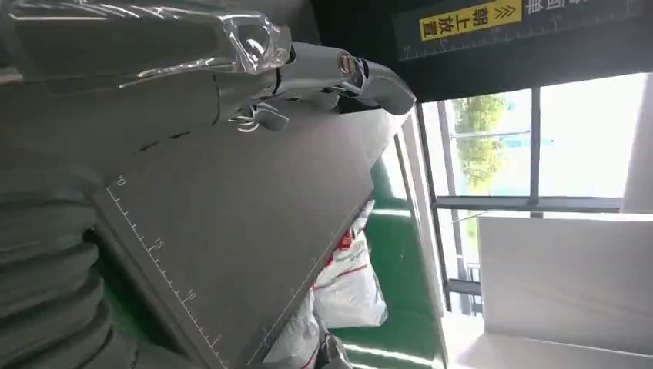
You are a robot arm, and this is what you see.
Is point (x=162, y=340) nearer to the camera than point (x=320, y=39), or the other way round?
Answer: Point (x=162, y=340).
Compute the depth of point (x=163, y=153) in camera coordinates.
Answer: Approx. 23.0cm.
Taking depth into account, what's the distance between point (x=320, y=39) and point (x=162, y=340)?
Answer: Approx. 35.1cm.
